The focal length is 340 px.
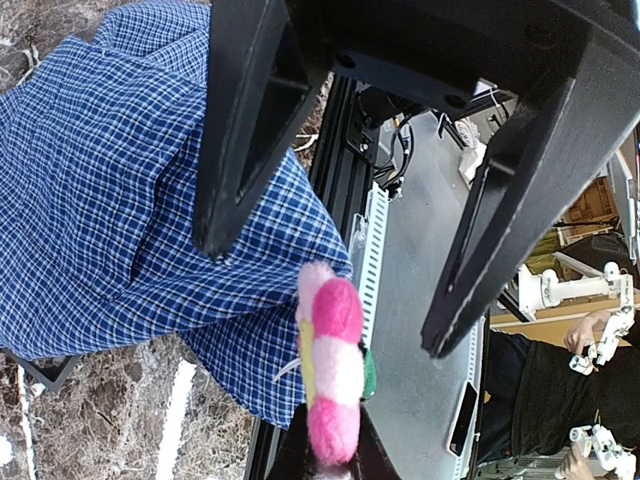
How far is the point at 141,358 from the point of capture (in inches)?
9.77

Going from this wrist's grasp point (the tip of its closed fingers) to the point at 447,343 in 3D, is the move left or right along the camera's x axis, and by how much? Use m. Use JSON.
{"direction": "right", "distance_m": 0.027}

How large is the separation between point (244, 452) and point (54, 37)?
451 millimetres

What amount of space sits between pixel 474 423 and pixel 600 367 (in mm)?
402

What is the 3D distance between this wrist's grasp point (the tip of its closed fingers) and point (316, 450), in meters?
0.03

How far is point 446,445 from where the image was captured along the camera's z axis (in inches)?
20.50

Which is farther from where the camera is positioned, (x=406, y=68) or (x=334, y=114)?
(x=334, y=114)

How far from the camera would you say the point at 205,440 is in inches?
10.48

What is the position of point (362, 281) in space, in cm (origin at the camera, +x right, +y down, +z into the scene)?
(6.1, 5.9, 45.0)

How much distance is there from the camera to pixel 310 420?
6.4cm

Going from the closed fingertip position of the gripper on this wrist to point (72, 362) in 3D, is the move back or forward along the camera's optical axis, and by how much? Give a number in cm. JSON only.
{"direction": "forward", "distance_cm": 10.8}

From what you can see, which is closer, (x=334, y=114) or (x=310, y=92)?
(x=310, y=92)

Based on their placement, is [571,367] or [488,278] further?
[571,367]

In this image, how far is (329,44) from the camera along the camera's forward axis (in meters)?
0.10

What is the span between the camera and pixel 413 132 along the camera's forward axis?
2.138ft

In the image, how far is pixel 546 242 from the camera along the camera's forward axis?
3.35m

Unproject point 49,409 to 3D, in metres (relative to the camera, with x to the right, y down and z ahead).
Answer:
(-0.204, 0.132, 0.183)

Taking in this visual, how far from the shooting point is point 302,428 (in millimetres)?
77

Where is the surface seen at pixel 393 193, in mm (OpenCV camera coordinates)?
(125, -70, 545)

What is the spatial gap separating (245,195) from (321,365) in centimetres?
4.3

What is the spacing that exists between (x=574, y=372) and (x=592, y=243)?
95.71 inches

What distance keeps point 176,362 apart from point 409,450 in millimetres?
398

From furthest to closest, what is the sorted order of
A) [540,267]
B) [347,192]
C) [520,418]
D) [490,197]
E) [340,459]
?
1. [540,267]
2. [520,418]
3. [347,192]
4. [490,197]
5. [340,459]

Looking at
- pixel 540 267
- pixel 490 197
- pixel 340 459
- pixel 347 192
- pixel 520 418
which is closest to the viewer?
pixel 340 459

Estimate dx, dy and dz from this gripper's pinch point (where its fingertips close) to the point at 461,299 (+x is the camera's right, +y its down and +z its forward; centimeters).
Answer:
(2.9, -4.0, -2.3)

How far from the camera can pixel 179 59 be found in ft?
0.81
